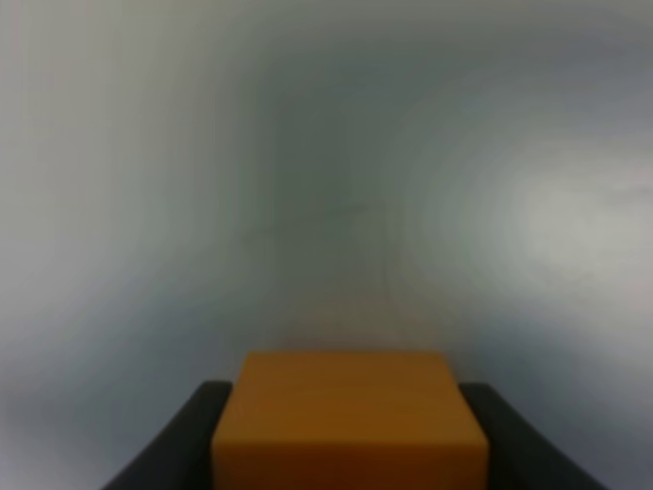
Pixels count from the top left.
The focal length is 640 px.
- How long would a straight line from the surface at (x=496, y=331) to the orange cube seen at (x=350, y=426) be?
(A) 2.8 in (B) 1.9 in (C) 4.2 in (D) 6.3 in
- (B) 1.9 in
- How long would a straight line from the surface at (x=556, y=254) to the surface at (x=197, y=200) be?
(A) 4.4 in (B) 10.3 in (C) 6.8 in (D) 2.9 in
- (D) 2.9 in
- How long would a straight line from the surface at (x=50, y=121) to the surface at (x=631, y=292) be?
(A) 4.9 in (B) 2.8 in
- (A) 4.9 in
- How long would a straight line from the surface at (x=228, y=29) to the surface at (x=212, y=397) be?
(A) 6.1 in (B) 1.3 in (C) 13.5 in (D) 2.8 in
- (D) 2.8 in
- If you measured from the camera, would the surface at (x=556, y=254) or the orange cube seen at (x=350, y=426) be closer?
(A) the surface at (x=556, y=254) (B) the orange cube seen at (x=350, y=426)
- (B) the orange cube seen at (x=350, y=426)
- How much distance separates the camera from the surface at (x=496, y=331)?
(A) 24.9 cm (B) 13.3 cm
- (B) 13.3 cm
